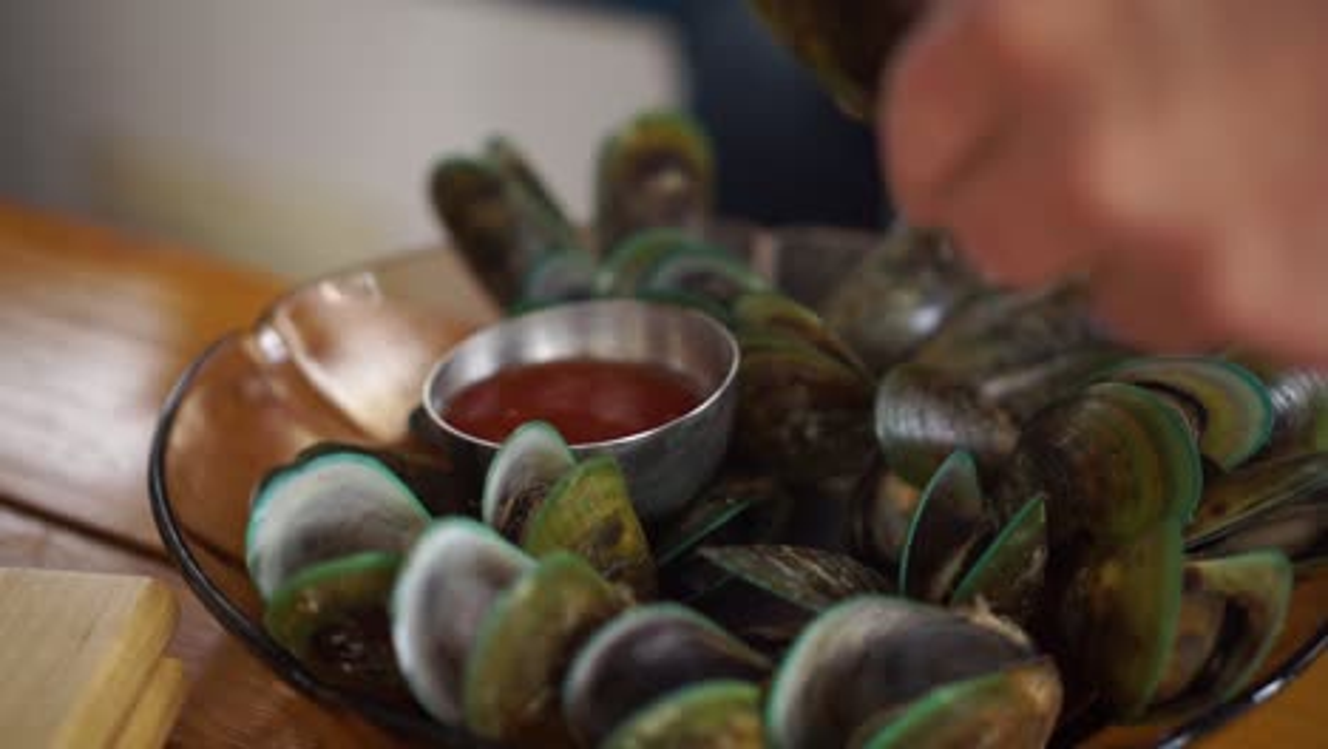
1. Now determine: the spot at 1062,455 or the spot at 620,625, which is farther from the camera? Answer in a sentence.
Of the spot at 1062,455 and the spot at 620,625, the camera is farther from the spot at 1062,455.
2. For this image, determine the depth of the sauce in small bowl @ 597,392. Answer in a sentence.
The distance from the camera to the sauce in small bowl @ 597,392 is 41.3 centimetres.
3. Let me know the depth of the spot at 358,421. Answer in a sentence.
In camera coordinates, the spot at 358,421 has a depth of 46.0 centimetres.
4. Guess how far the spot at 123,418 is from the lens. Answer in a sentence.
The estimated depth of the spot at 123,418 from the camera is 48.0 centimetres.
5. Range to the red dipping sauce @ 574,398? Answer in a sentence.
From the look of it, the red dipping sauce @ 574,398 is 41.0 centimetres from the camera.
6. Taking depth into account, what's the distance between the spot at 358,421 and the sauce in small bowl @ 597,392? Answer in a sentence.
The estimated distance from the sauce in small bowl @ 597,392 to the spot at 358,421 is 7.5 centimetres.
